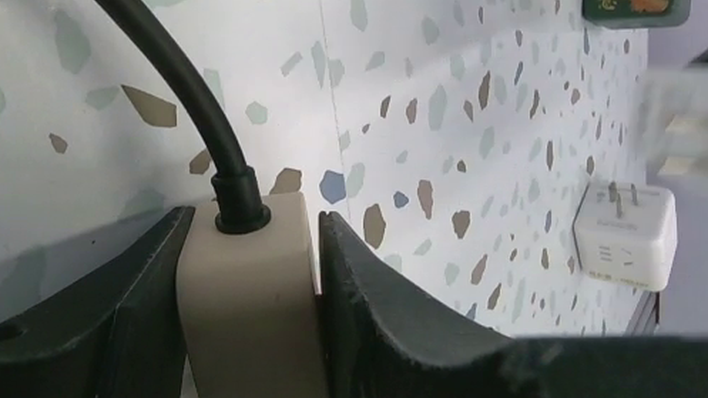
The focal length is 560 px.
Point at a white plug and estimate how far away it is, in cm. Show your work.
Pixel: (624, 226)
Edge pixels: (614, 282), (637, 186)
Size in pixels = sqrt((637 - 614)^2 + (282 - 186)^2) = 99 px
True size ≈ 7.4 cm
Depth = focal length * true size / size in pixels = 560 * 7.4 / 99 = 41.9 cm
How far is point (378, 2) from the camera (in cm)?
21.2
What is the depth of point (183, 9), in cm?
14.8
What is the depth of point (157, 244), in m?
0.11
